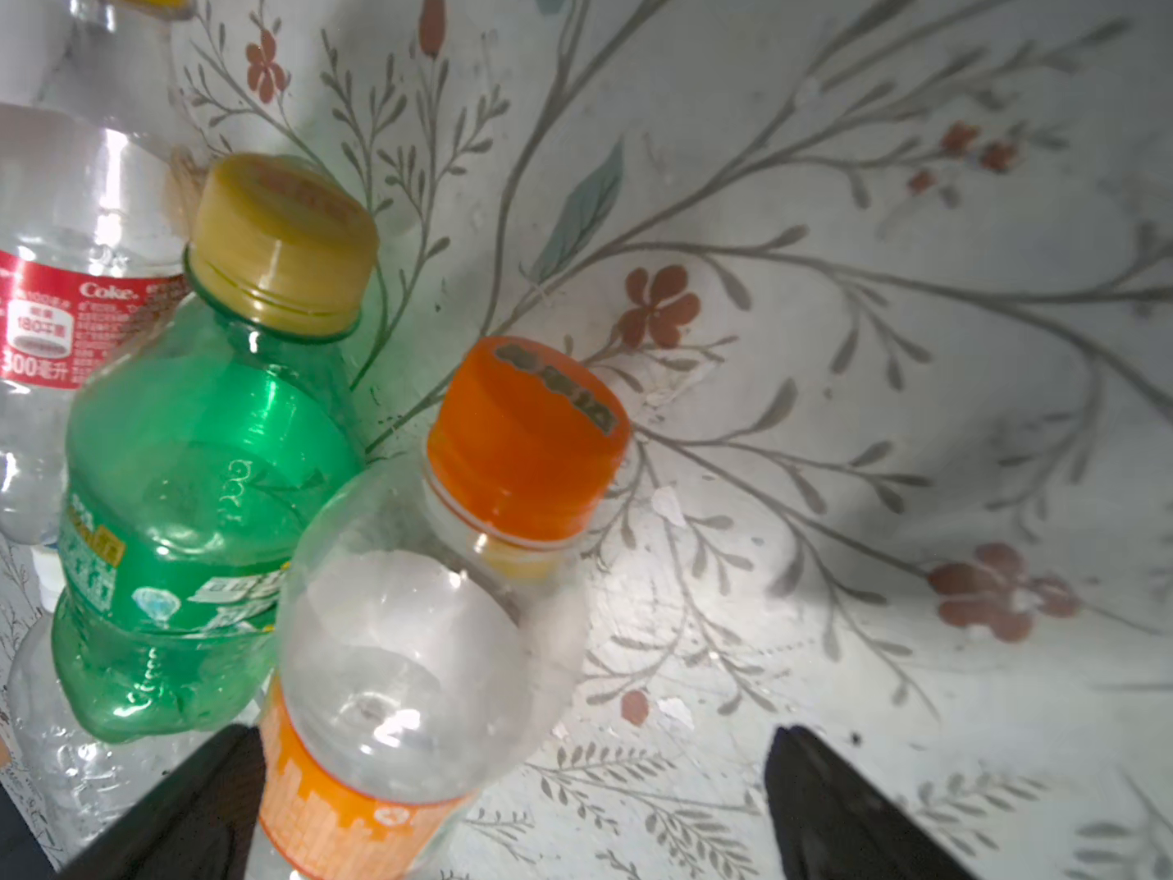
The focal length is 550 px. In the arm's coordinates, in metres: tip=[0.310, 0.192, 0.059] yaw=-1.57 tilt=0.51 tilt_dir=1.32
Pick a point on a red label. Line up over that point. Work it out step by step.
Red label: at (33, 321)
Where the gripper would land: (605, 597)
Gap right in the image ≈ -0.109 m
Gap up in the image ≈ 0.062 m
Image right, in the arm's axes = (cos(yaw), sin(yaw)) = (cos(-1.57), sin(-1.57)) = (0.001, -1.000)
Image up, in the arm's axes = (-sin(yaw), cos(yaw)) = (1.000, 0.001)
Move = gap right * image right + gap up * image up = -0.109 * (0.001, -1.000) + 0.062 * (1.000, 0.001) = (0.062, 0.109) m
Goal = tip + move = (0.310, 0.192) + (0.062, 0.109) = (0.372, 0.301) m
Distance to move = sqrt(0.062^2 + 0.109^2) = 0.125 m
Already lined up (within 0.02 m)? 0.125 >= 0.02, so no
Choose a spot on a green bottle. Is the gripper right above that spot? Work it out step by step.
Green bottle: at (213, 444)
Where the gripper would land: (605, 597)
Gap right in the image ≈ -0.066 m
Gap up in the image ≈ 0.042 m
Image right, in the arm's axes = (cos(yaw), sin(yaw)) = (cos(-1.57), sin(-1.57)) = (0.001, -1.000)
Image up, in the arm's axes = (-sin(yaw), cos(yaw)) = (1.000, 0.001)
Move = gap right * image right + gap up * image up = -0.066 * (0.001, -1.000) + 0.042 * (1.000, 0.001) = (0.042, 0.066) m
Goal = tip + move = (0.310, 0.192) + (0.042, 0.066) = (0.352, 0.258) m
Distance to move = sqrt(0.042^2 + 0.066^2) = 0.078 m
Lined up (within 0.02 m)? 0.078 >= 0.02, so no
